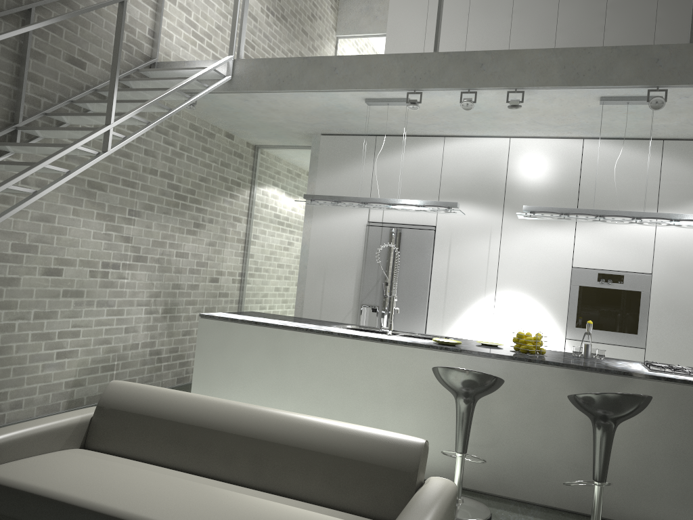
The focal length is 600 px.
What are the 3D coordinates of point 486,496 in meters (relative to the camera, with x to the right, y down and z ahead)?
(0.96, 1.63, 4.14)

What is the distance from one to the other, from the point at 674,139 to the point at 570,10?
324 centimetres

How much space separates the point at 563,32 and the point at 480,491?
636cm

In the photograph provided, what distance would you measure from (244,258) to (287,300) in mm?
828

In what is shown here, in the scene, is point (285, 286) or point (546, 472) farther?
point (285, 286)

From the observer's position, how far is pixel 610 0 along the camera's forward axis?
7.87 metres

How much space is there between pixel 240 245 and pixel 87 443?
15.4 ft

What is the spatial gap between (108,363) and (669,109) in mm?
5356

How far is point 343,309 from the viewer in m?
6.62

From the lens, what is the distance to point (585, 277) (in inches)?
228

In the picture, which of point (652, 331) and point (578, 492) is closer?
point (578, 492)

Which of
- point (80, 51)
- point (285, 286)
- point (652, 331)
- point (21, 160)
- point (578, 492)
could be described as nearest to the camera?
point (578, 492)

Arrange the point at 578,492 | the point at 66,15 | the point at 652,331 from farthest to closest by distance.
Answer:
1. the point at 652,331
2. the point at 578,492
3. the point at 66,15

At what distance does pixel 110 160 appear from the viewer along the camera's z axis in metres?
5.44

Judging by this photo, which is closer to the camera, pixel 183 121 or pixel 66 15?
pixel 66 15

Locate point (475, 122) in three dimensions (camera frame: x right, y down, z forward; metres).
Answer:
(1.23, -1.32, 5.74)

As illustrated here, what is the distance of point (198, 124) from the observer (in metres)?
6.65

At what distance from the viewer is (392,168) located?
6.52 metres

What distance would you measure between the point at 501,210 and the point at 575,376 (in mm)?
2447

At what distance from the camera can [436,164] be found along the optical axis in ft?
20.9

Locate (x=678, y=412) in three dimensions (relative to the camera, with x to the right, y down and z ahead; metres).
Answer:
(2.10, 0.96, 3.79)

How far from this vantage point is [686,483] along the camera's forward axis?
376 centimetres

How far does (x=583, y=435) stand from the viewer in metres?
3.97
